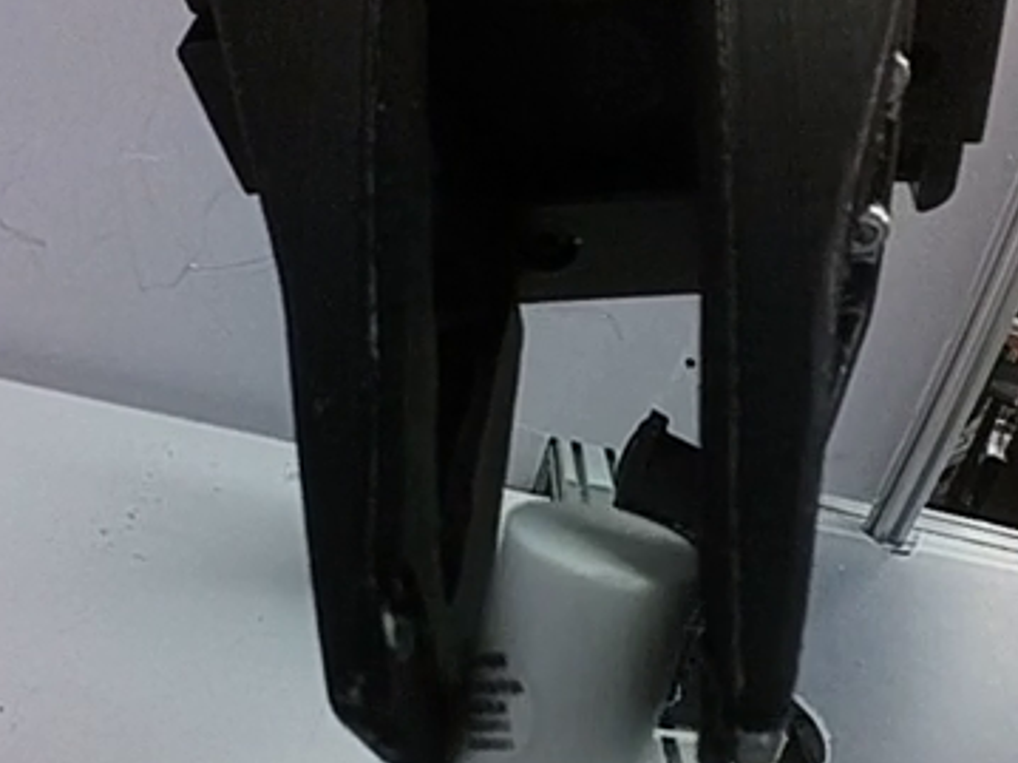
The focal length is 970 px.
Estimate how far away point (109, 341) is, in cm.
70.6
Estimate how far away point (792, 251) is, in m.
0.063
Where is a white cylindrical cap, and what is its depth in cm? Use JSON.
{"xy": [591, 597], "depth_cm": 6.8}
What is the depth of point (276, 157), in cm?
7.4
